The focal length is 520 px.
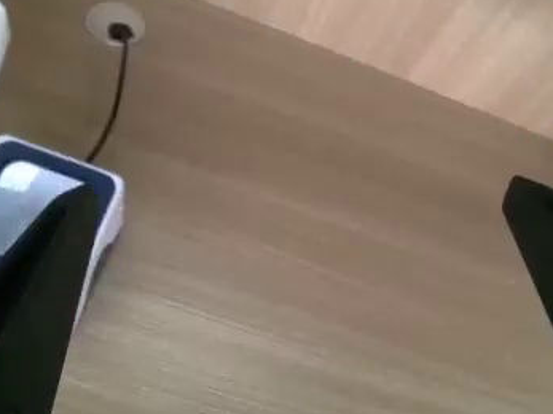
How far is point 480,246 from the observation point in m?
0.54

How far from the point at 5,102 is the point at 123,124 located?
0.333 feet

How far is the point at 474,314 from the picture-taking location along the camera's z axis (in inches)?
19.36

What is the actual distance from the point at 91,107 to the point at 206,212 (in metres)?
0.14

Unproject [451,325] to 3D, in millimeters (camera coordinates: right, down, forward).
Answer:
(160, 109, 478)

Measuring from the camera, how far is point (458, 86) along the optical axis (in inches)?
23.98

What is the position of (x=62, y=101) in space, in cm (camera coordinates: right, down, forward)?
(-19.3, -9.6, 46.6)

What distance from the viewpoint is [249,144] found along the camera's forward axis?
0.51m

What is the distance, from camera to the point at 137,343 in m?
0.38

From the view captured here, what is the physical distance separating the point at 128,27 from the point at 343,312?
1.162 ft

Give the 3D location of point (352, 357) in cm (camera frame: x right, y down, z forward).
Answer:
(6.4, 12.6, 43.2)

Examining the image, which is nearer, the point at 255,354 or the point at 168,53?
the point at 255,354

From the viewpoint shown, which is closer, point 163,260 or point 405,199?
point 163,260

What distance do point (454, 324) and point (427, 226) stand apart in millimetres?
100

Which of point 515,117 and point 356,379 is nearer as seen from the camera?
point 356,379

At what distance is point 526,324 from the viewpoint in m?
0.51

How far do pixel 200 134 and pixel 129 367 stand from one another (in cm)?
22.4

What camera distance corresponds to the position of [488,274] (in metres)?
0.52

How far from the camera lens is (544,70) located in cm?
57.3

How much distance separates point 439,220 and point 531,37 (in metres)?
0.21

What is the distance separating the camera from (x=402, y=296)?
1.562 feet
